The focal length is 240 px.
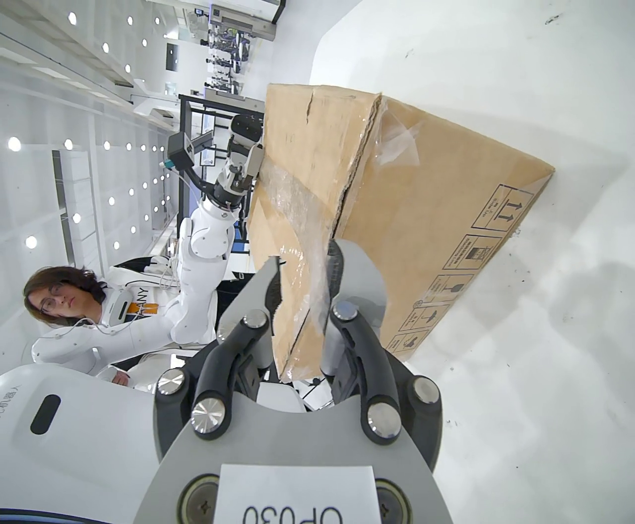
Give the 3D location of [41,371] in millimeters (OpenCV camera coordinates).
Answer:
(-454, 197, 384)

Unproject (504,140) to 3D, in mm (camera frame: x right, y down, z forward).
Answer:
(170, -99, 188)

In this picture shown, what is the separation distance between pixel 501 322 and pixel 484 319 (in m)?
0.015

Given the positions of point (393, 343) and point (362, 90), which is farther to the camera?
point (362, 90)

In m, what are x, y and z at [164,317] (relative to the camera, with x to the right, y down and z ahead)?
(-0.377, 0.163, 0.639)

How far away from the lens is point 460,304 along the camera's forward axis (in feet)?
0.743

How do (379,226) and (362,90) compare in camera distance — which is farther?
(362,90)

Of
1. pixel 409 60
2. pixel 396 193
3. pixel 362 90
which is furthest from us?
pixel 362 90

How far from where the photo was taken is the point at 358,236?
14.7cm

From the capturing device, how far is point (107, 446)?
1.130 ft

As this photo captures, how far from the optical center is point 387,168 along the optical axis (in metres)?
0.124

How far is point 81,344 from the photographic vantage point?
20.82 inches

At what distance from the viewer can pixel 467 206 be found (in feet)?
0.500

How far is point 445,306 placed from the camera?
0.228 metres

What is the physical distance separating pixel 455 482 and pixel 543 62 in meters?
0.378

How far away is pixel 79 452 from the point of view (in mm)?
318

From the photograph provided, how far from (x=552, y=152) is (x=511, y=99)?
0.061m

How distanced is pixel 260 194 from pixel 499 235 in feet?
1.004

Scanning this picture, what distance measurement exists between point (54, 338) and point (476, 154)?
0.799 metres

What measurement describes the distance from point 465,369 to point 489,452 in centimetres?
6.9

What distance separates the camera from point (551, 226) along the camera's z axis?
15.9 centimetres

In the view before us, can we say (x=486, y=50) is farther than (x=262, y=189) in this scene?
No

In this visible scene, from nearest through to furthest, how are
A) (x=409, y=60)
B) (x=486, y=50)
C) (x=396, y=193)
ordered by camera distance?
1. (x=396, y=193)
2. (x=486, y=50)
3. (x=409, y=60)
